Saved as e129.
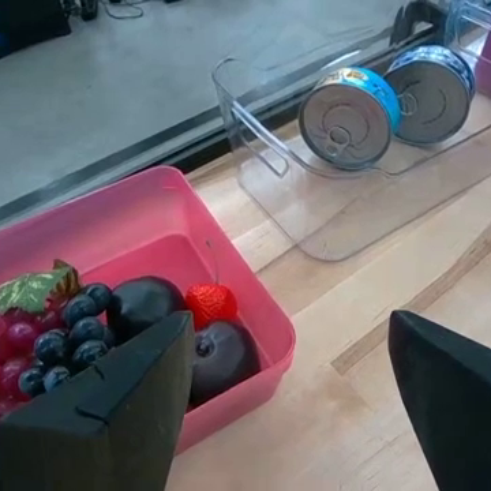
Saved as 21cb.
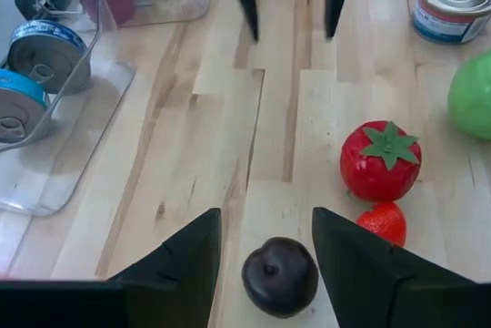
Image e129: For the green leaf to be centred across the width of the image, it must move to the right.
